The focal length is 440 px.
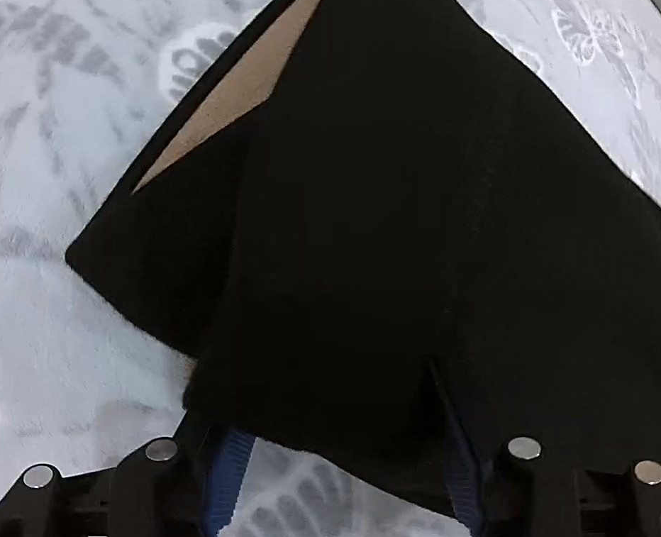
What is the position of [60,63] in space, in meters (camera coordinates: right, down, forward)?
(-0.090, -0.066, 0.112)

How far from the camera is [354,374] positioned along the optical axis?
0.11m

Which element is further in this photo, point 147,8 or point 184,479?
point 147,8

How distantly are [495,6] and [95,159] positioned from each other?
0.24 metres

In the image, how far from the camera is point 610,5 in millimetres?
359

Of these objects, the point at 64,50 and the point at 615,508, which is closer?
the point at 615,508

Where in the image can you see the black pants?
(451, 216)

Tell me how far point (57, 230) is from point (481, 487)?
12.3cm

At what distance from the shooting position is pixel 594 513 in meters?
0.06

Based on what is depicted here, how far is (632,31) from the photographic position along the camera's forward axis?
374 mm

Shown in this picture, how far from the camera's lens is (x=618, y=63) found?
307 mm

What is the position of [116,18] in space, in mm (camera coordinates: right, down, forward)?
(-77, -87, 122)

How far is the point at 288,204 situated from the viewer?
0.384 ft

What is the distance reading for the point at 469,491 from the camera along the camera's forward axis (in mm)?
74

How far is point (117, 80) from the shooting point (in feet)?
0.40

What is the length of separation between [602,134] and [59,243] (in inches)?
12.27

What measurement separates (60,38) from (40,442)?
0.418 ft

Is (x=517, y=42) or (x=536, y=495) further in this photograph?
(x=517, y=42)
